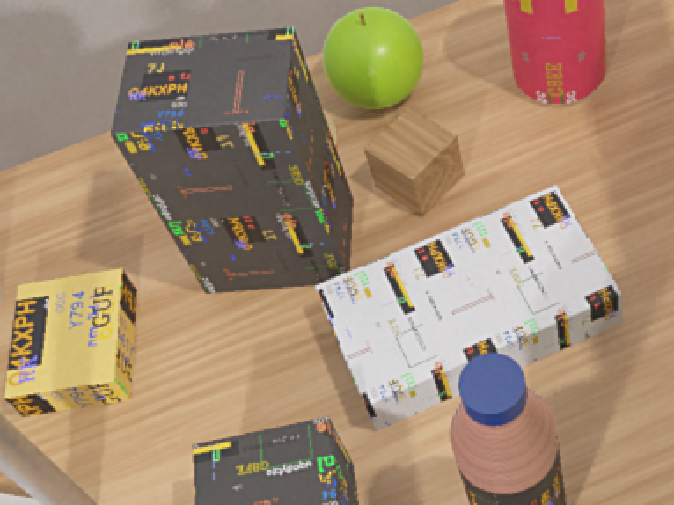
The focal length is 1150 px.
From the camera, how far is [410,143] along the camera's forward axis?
74.3 cm

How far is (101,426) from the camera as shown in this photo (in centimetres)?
72.6

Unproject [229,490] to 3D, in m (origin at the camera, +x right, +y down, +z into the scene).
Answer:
(-0.055, 0.124, 0.607)

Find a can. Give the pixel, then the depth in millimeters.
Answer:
[555, 4], 709 millimeters

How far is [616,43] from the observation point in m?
0.81

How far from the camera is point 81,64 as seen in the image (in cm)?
112.6

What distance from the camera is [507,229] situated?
0.70m

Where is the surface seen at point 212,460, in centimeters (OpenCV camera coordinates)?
(-6.5, 11.0, 61.9)

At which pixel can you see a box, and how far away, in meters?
[73, 343], 0.731 meters

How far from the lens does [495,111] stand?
799 mm

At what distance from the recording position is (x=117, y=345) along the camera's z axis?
724mm

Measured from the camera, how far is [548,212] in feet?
2.30
